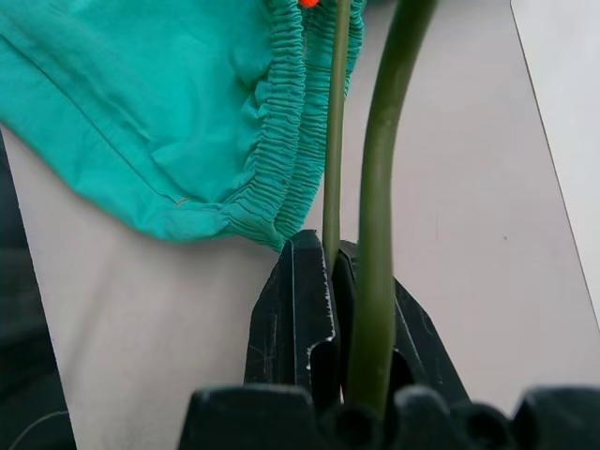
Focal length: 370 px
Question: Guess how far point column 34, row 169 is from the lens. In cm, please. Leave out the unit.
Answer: 17.4

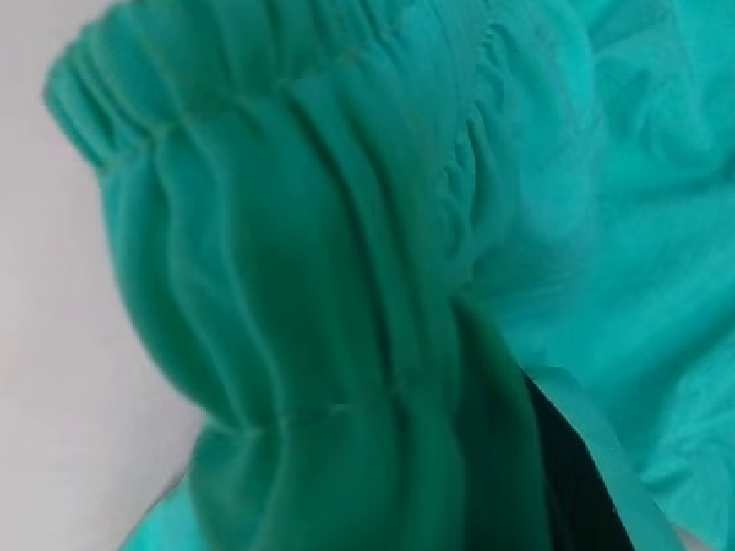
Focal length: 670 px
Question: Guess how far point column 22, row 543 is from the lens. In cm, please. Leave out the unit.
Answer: 21.3

